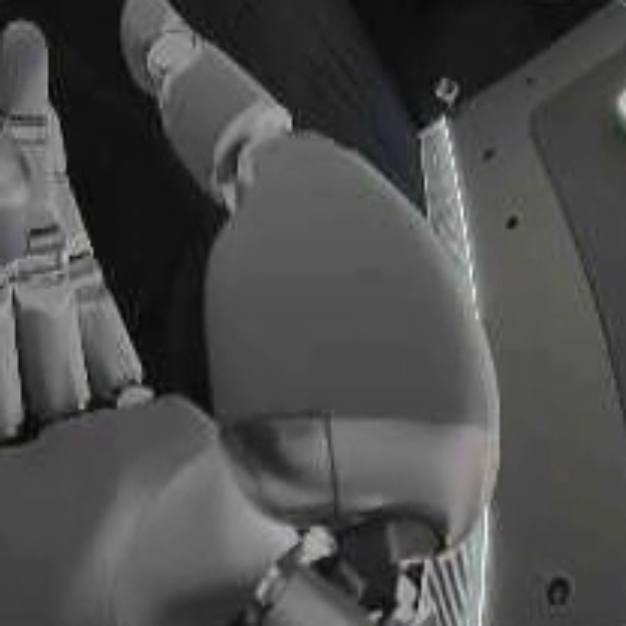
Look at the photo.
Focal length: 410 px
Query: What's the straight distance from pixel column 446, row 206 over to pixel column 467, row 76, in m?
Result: About 0.78 m.
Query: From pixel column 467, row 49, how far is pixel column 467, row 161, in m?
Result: 0.57 m
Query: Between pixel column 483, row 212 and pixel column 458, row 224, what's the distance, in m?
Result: About 0.14 m.
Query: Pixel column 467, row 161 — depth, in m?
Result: It's roughly 2.26 m from the lens.
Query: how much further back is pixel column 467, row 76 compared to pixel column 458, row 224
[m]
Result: by 0.32 m
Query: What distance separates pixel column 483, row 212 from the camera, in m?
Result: Its depth is about 2.04 m.
